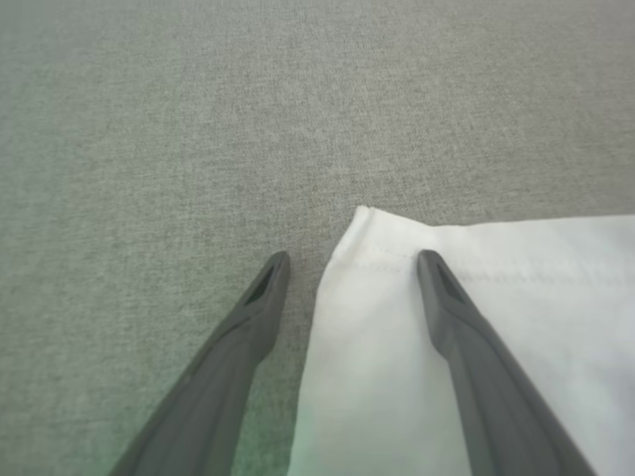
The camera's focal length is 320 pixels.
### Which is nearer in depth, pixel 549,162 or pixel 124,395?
Pixel 124,395.

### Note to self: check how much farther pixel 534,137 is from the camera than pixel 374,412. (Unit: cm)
Approx. 3.7 centimeters.

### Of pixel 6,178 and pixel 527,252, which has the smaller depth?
Pixel 527,252.

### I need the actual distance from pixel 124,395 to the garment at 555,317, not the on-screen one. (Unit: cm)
Approx. 12.9 centimeters.

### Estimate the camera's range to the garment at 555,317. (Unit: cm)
Approx. 9.0 centimeters.

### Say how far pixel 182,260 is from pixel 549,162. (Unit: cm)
Approx. 13.7 centimeters.

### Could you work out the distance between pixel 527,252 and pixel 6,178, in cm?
Approx. 18.9 centimeters.

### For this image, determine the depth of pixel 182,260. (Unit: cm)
Approx. 10.6 centimeters.

